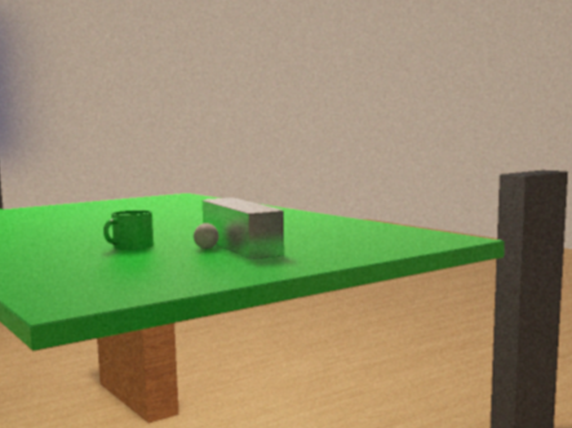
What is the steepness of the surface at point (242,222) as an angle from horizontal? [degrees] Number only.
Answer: 90
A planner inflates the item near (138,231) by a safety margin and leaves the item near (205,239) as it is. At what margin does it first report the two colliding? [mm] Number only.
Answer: 80
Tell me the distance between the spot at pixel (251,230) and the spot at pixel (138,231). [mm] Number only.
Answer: 220
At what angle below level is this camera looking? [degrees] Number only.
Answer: 8
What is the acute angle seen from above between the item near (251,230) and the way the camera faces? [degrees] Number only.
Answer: 26
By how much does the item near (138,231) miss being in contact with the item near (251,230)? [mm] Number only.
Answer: 94
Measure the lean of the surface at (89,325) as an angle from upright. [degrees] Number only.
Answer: 0
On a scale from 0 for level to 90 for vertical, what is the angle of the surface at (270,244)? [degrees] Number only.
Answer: 90
